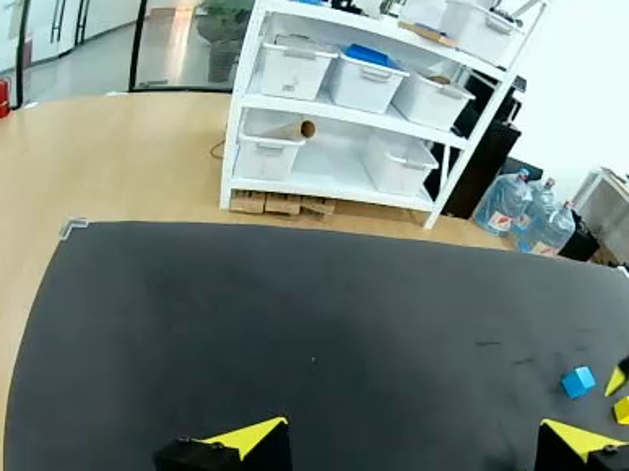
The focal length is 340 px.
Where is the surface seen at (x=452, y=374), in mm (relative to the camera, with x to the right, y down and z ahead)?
(141, 144, 313)

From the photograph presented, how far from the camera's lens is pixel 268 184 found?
1575 millimetres

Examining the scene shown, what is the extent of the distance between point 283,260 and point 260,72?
126.6 cm

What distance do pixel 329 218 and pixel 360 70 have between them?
735mm

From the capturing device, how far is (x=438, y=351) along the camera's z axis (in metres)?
0.333

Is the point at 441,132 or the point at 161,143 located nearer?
the point at 441,132

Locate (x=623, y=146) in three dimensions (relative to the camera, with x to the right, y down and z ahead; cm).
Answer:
(233.7, -87.9, 185.3)

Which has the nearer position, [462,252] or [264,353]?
[264,353]

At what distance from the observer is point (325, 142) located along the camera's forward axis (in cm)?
193.0

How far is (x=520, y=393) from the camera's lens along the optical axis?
0.995ft

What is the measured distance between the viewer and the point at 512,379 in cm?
31.8

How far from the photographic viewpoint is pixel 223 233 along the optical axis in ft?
1.348

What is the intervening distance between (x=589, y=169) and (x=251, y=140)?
2448 mm

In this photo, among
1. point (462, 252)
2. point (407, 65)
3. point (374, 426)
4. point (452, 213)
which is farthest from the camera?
point (452, 213)

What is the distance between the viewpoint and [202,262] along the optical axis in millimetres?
368

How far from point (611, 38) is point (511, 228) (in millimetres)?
1604

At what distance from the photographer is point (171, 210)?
154.4cm

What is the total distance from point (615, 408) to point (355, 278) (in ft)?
1.350

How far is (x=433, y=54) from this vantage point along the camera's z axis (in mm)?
1623

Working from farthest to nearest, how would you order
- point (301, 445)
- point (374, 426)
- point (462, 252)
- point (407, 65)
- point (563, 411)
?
point (407, 65) → point (462, 252) → point (563, 411) → point (374, 426) → point (301, 445)

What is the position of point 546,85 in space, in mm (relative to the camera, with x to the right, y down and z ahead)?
(1359, -1053, 1672)

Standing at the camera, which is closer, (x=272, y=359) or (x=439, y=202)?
(x=272, y=359)

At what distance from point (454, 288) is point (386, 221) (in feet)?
4.579
